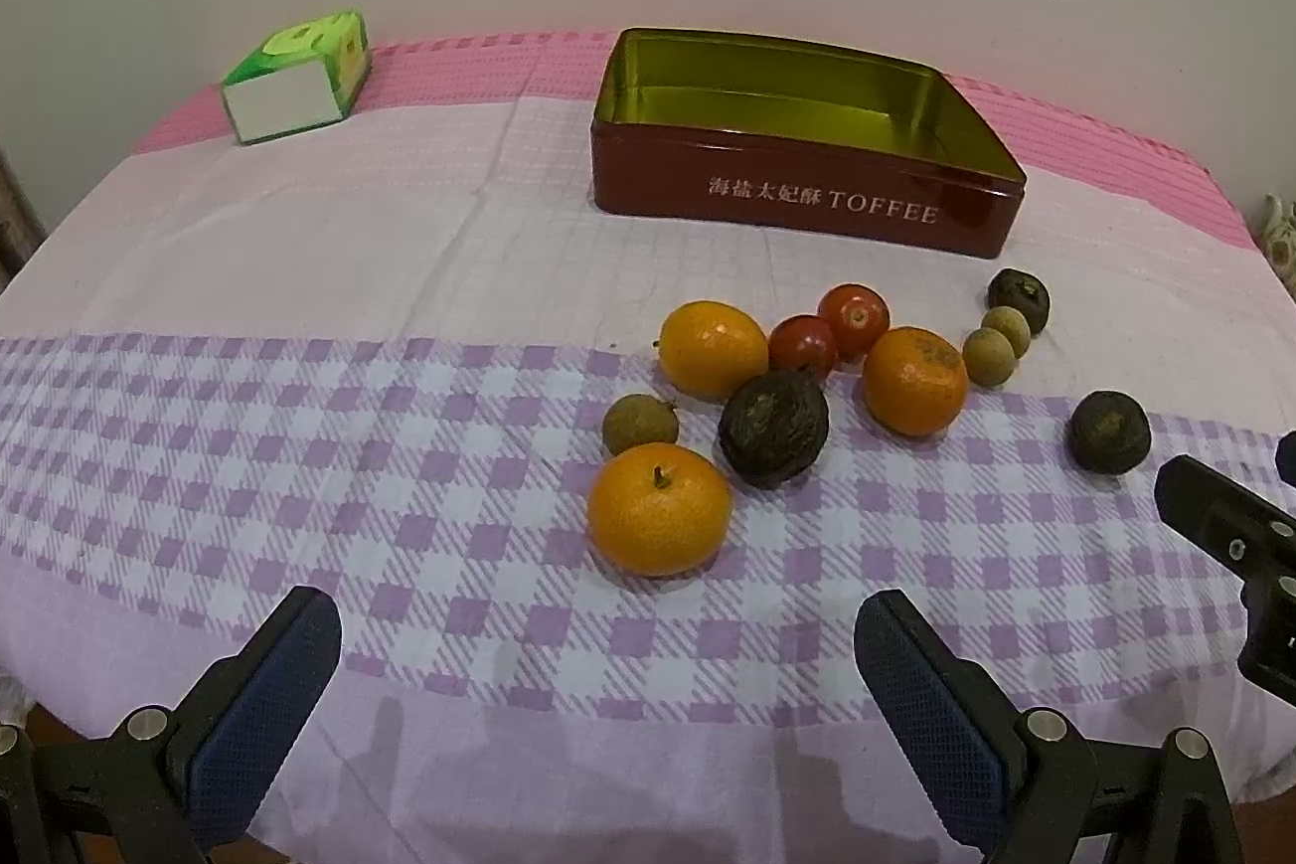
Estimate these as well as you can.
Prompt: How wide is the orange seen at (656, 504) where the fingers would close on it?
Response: About 4.1 centimeters.

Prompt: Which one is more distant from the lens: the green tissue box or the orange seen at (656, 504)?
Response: The green tissue box.

